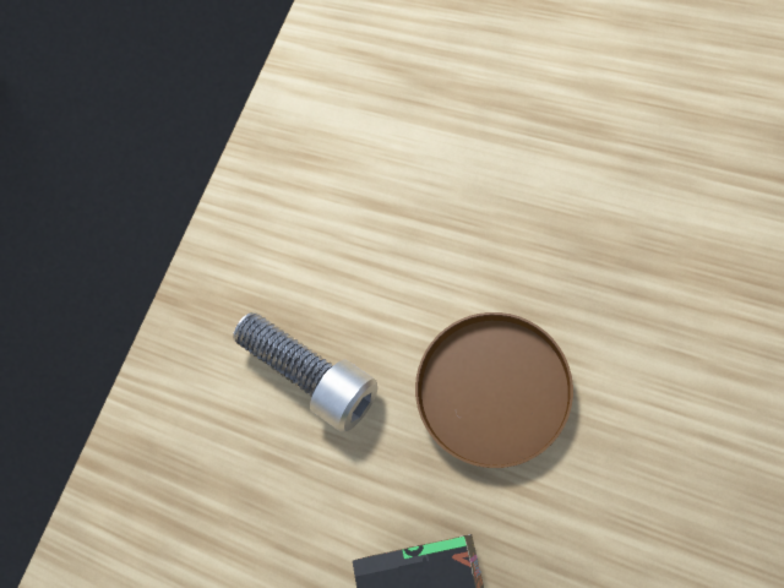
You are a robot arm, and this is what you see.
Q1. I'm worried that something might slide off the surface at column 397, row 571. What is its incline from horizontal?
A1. Approximately 0°.

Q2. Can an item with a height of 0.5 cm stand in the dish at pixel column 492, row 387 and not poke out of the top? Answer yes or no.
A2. Yes.

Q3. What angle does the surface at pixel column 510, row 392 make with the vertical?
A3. Approximately 90°.

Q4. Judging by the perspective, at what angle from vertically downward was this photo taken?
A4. Approximately 21°.

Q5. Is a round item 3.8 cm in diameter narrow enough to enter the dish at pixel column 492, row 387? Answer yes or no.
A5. Yes.

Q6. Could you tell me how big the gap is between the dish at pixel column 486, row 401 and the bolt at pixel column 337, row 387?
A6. Approximately 1.9 cm.

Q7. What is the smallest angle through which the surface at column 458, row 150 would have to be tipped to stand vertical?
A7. Approximately 90°.

